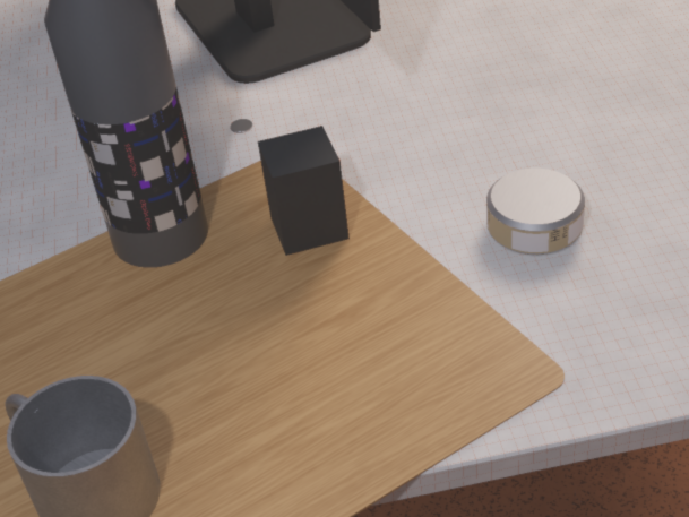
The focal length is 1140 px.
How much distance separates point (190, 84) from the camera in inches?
48.47

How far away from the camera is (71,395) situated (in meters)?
0.815

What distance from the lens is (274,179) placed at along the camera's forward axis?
0.950 metres

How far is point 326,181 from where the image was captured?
96.7cm

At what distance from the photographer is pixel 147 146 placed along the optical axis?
3.045 feet

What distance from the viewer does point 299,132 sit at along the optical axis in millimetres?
993

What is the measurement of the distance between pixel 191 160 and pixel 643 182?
41.0cm

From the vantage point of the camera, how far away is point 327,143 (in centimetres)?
97.8

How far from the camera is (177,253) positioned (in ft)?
3.307

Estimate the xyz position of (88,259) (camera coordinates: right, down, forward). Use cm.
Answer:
(-23.0, 0.1, 102.8)

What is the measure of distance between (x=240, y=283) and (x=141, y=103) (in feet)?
0.592

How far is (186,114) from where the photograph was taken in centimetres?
118.9

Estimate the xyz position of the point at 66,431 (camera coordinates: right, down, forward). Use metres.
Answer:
(-0.203, 0.126, 0.833)

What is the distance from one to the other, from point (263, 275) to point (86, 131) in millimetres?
193

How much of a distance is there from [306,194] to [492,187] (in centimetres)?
16.7

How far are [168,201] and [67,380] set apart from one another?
0.714 ft

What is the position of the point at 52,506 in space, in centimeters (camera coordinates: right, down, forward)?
(-19.6, 16.6, 76.8)
